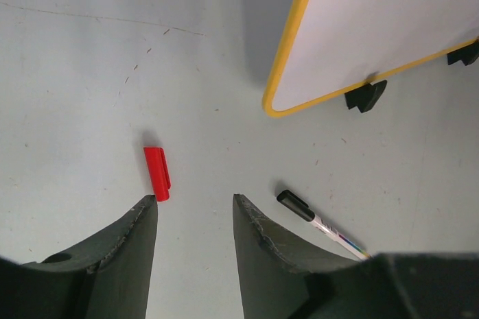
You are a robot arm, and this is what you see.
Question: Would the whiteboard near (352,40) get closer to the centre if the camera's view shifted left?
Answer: No

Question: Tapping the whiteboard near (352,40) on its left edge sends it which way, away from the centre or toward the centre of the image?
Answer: Away from the centre

